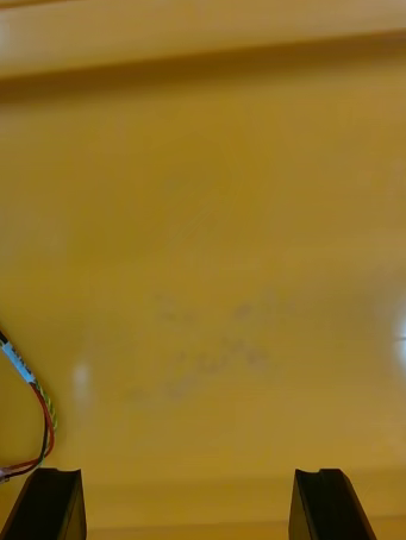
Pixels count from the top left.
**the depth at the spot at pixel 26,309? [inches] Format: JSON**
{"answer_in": 8.6}

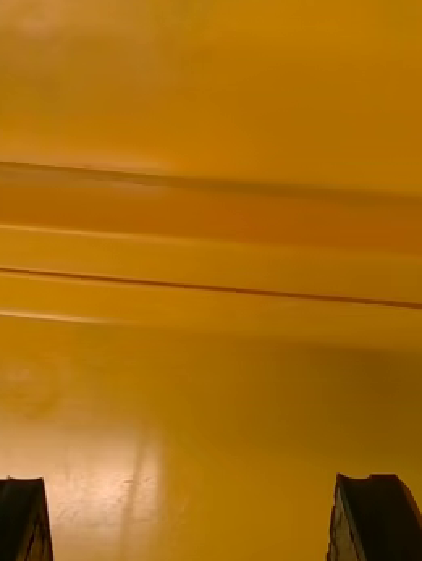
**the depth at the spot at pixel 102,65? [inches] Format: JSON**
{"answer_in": 9.2}

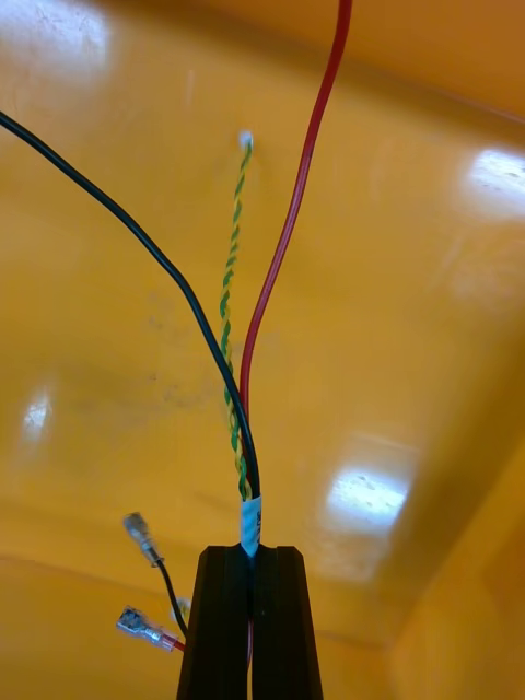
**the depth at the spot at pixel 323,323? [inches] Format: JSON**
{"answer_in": 6.9}

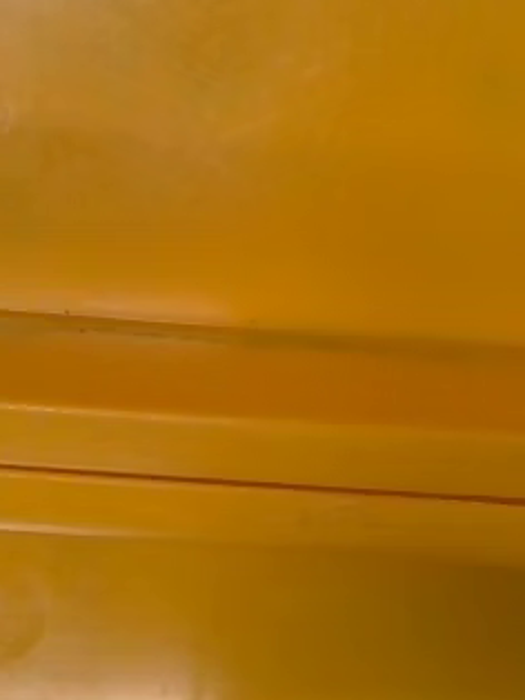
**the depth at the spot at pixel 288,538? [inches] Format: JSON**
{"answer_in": 7.8}

